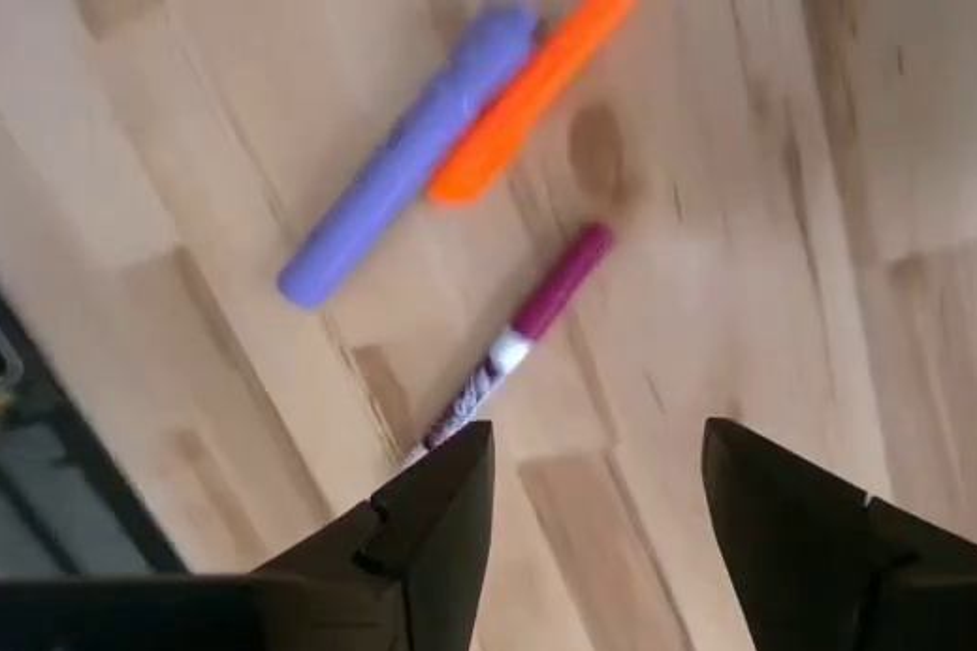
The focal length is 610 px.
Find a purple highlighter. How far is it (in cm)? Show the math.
Position in the image: (488, 59)
Opposite edges: (390, 139), (433, 172)
Size in the image = sqrt((433 - 390)^2 + (172 - 139)^2) = 54 px
Physical size ≈ 1.6 cm
Depth = focal length * physical size / size in the image = 610 * 1.6 / 54 = 18.1 cm
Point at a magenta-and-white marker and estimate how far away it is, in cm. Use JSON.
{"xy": [546, 301], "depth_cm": 20.2}
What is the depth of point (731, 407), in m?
0.22
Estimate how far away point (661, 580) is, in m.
0.25
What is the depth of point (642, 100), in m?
0.18
